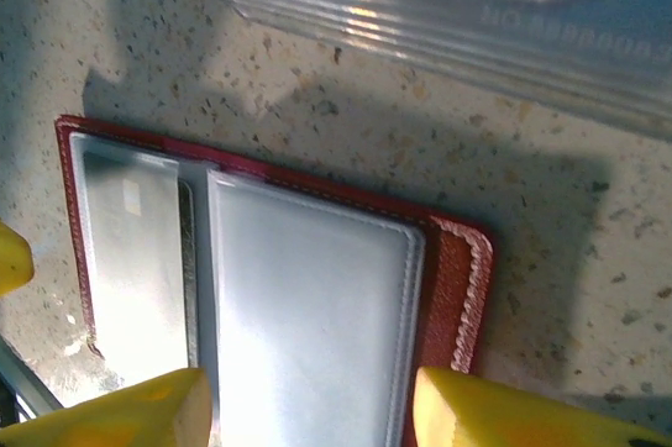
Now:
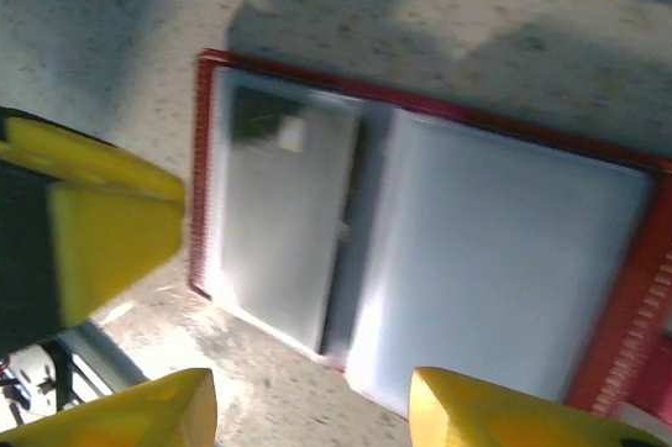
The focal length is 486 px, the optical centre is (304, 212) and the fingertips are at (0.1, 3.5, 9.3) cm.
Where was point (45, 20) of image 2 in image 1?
out of view
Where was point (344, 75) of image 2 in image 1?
[178, 136]
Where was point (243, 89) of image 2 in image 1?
[91, 155]
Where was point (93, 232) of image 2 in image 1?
out of view
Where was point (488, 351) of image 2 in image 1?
[328, 409]
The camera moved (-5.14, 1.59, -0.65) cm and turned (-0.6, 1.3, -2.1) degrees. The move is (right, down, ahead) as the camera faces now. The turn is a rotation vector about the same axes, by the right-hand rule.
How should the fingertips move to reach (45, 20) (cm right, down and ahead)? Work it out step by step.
Same point in image 1: out of view, so can't triangulate
Depth ≈ 24.5 cm
Right of the camera ≈ -13.3 cm
Down from the camera ≈ -9.8 cm
From the fingertips = (right, down, depth) − fingertips = (-13.3, -9.8, 24.5) − (0.1, 3.5, 9.3) = (-13.4, -13.3, 15.2) cm
Between the fingers? no
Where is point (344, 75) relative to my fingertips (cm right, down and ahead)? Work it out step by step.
Same point in image 1: (178, 136)
Lens distortion: small
Corrected for the turn = (178, 136) rotated by (0.6, -1.3, 2.1) degrees = (169, 125)
Shift in x = 169 − 344 = -175 px
Pixels from centre = 169 − 304 = -135 px
Depth = (focal length × move right − pixels from centre × move ahead) ÷ shift = (486 × (-5.14) − (-135) × (-0.65)) ÷ (-175) = (-2498.04 − 87.75) ÷ (-175) = -2585.79 ÷ (-175) = 14.8 cm
Right of the camera = (x − centre x) × depth ÷ focal length = (344 − 304) × 14.8 ÷ 486 = 1.2 cm
Down from the camera = (y − centre y) × depth ÷ focal length = (75 − 212) × 14.8 ÷ 486 = -4.2 cm
From the fingertips = (right, down, depth) − fingertips = (1.2, -4.2, 14.8) − (0.1, 3.5, 9.3) = (1.1, -7.7, 5.5) cm
Between the fingers? no
